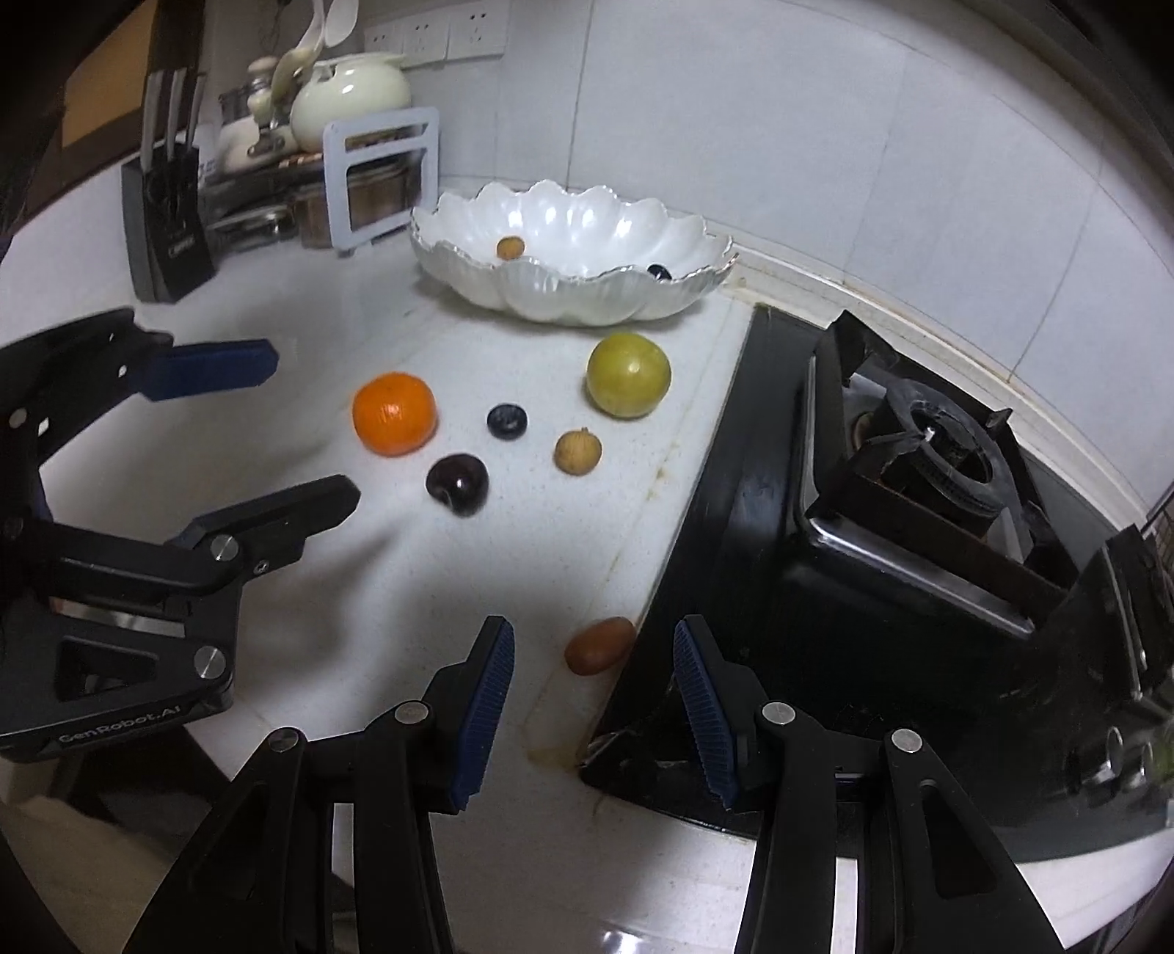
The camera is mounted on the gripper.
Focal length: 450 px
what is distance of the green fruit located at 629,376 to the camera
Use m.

0.233

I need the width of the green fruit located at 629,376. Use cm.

4.6

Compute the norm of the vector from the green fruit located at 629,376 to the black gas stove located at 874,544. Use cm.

15.9

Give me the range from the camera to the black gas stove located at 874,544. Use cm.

20.6

